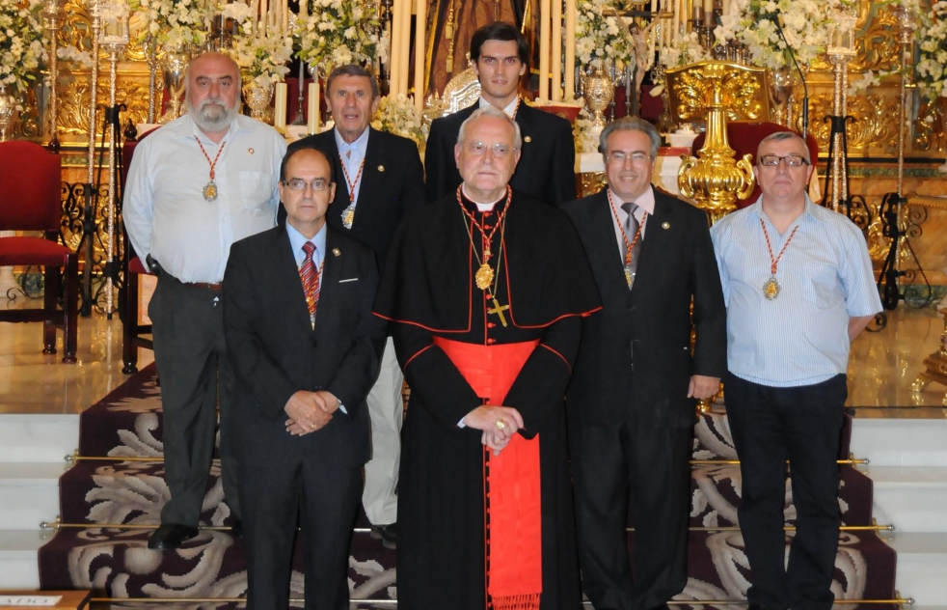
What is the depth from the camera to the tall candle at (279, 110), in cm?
668.8
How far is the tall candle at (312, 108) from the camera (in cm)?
630.1
